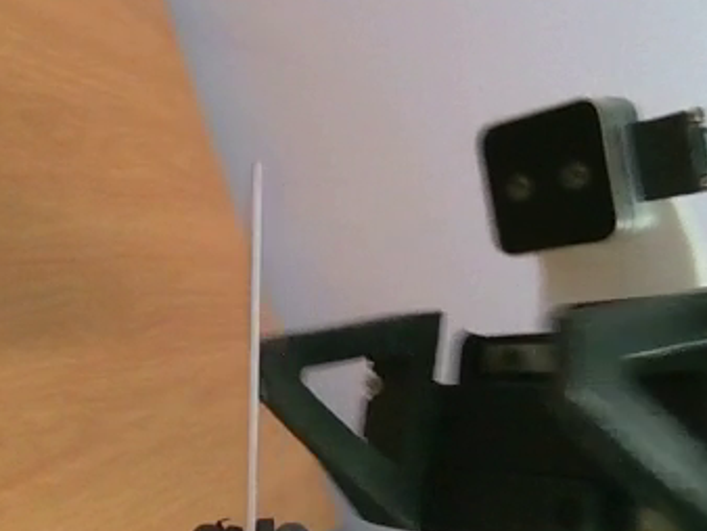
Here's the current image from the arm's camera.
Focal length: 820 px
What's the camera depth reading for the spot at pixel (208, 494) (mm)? 538
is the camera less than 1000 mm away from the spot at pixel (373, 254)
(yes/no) yes
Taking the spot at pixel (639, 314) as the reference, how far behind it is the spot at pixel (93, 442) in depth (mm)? 280
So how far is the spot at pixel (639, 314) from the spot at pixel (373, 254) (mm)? 605
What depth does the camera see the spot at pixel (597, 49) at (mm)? 717
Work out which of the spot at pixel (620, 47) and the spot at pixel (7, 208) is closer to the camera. spot at pixel (7, 208)
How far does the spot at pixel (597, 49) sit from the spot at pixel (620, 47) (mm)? 18
